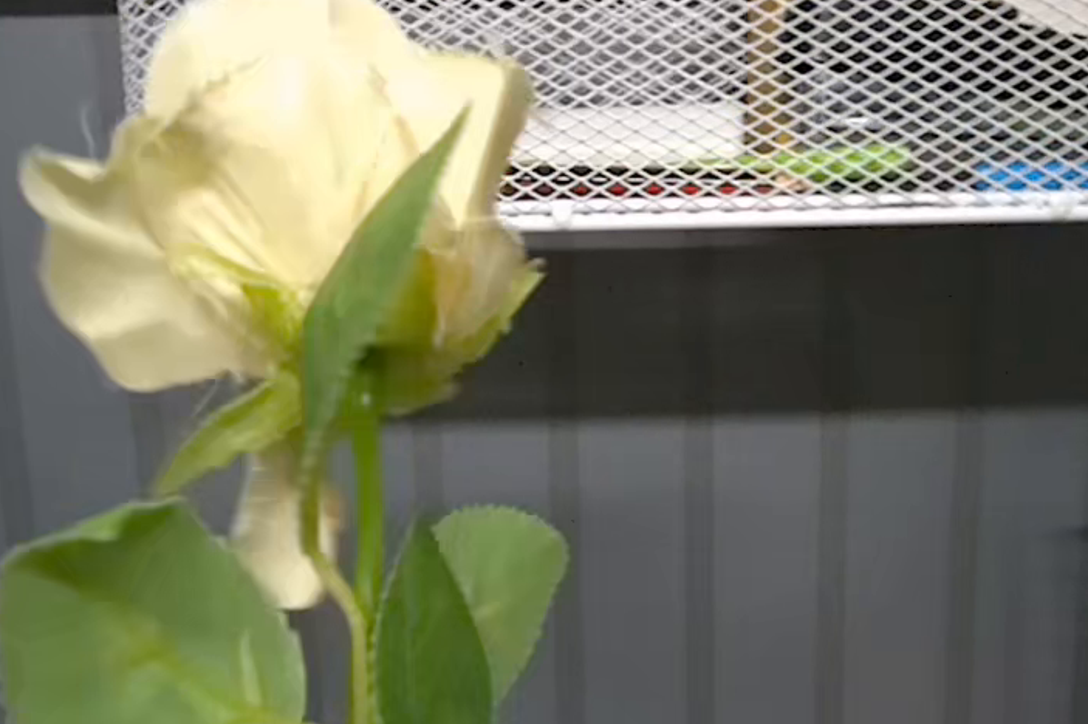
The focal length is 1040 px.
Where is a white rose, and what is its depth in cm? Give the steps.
Position in the image: (290, 98)
Opposite edges: (22, 183), (500, 178)
Size in pixels = √((500 - 22)² + (183 - 178)²) = 478 px
Real size ≈ 8.0 cm
Depth = focal length × real size / size in pixels = 1040 × 8.0 / 478 = 17.4 cm
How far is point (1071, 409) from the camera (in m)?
0.43
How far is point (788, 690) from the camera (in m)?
0.45
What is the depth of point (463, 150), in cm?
16.6
